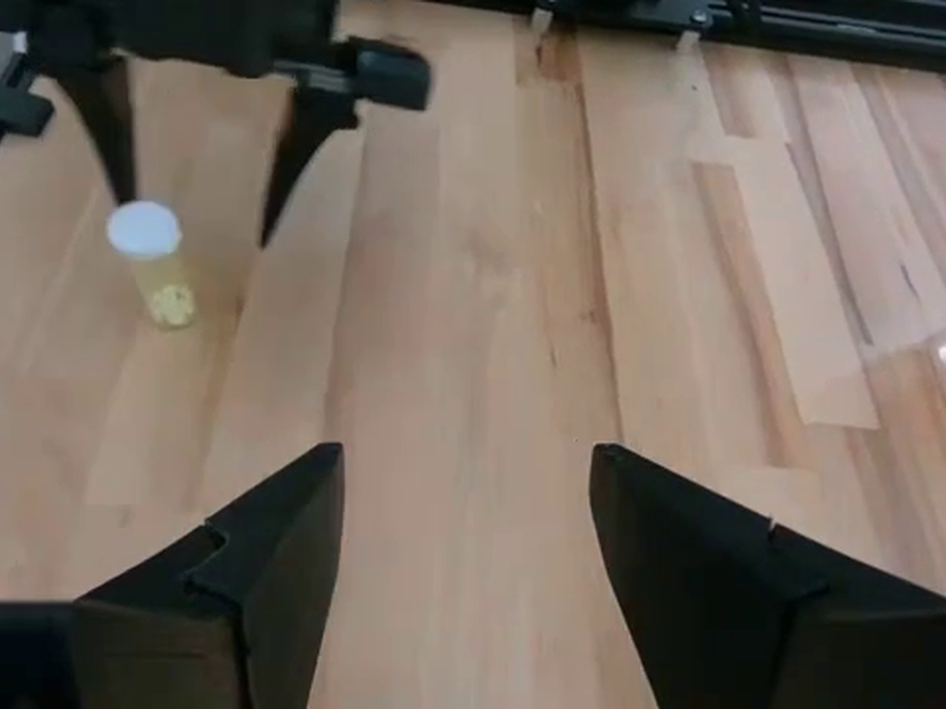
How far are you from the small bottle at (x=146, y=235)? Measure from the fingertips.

~0.199m

